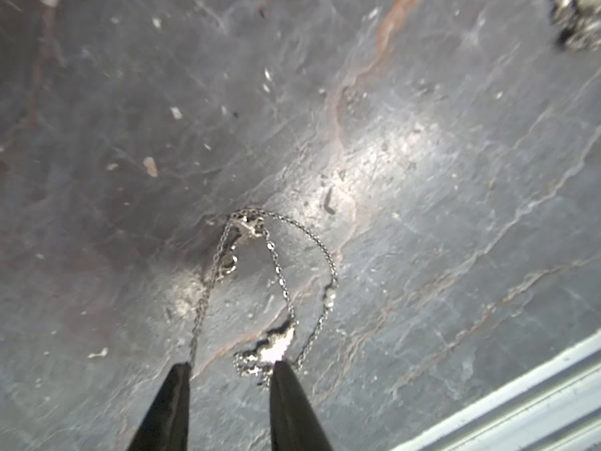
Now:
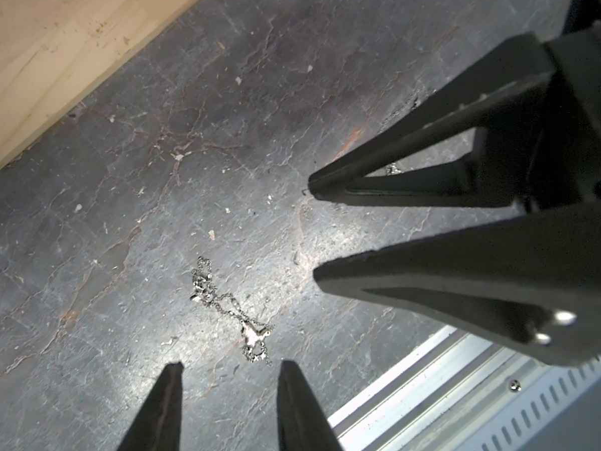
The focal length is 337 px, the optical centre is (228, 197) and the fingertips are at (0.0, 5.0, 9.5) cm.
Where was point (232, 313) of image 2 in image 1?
[207, 305]
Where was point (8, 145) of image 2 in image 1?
out of view
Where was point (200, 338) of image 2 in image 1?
[154, 346]
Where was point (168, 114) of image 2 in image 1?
out of view
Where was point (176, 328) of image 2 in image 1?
[110, 331]
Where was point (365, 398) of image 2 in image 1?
[456, 424]
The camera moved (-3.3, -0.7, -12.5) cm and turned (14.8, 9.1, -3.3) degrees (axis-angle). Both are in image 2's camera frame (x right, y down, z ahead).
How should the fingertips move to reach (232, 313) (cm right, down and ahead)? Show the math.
In image 1: (207, 305)
Lens distortion: small
With the camera's turn undone = (207, 305) rotated by (-14.8, -9.1, 3.3) degrees = (135, 414)
Parallax in y = 414 - 313 = 101 px
Pixels from centre = 414 - 197 = 217 px
Depth = (focal length × move down - pixels from centre × move ahead) / parallax = (337 × (-0.7) - 217 × (-12.5)) / 101 = (-235.9 - (-2712.5)) / 101 = 2476.6 / 101 = 24.5 cm
Right of the camera ≈ 0.3 cm
Down from the camera ≈ 7.9 cm
From the fingertips = (right, down, depth) - fingertips = (0.3, 7.9, 24.5) - (0.0, 5.0, 9.5) = (0.3, 2.9, 15.0) cm
Between the fingers? no
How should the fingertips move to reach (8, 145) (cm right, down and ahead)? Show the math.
In image 1: out of view, so can't triangulate
Depth ≈ 19.7 cm
Right of the camera ≈ -12.9 cm
Down from the camera ≈ -2.8 cm
From the fingertips = (right, down, depth) - fingertips = (-12.9, -2.8, 19.7) - (0.0, 5.0, 9.5) = (-12.9, -7.8, 10.2) cm
Between the fingers? no
